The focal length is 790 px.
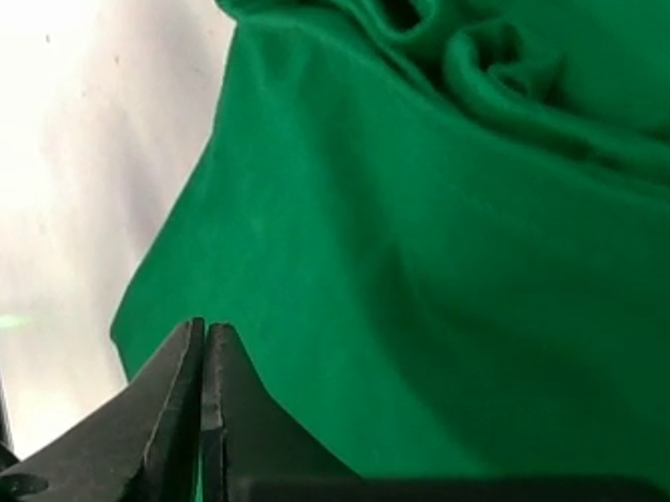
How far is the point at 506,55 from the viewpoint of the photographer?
0.138m

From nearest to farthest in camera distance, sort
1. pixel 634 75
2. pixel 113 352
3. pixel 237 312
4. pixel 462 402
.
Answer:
pixel 634 75 < pixel 462 402 < pixel 237 312 < pixel 113 352

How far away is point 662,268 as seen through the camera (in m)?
0.118

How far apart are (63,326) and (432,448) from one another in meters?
0.285

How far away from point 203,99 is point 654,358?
19.1cm

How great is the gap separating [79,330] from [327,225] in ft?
0.767

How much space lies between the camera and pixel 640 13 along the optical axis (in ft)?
0.434

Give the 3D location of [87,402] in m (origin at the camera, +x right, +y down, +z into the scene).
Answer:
(-0.119, 0.073, 0.368)

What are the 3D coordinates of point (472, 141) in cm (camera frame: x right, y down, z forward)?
(2.2, -1.7, 12.9)

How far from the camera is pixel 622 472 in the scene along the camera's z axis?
129mm

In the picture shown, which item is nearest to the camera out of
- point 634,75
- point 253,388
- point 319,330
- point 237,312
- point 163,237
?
point 253,388

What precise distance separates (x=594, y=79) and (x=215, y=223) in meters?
0.128

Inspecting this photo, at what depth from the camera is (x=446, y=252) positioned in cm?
15.3

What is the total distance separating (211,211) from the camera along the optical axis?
0.235 meters

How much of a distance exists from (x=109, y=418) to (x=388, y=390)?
0.086 metres

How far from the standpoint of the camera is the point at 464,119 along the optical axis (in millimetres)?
128

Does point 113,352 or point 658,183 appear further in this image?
point 113,352

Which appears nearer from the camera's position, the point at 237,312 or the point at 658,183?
the point at 658,183

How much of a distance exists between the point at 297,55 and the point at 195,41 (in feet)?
0.313

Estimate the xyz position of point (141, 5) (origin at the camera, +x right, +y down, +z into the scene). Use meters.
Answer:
(-0.080, -0.102, 0.319)

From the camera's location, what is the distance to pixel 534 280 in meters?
0.136

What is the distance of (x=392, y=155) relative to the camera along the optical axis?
172mm

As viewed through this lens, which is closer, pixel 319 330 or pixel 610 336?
pixel 610 336
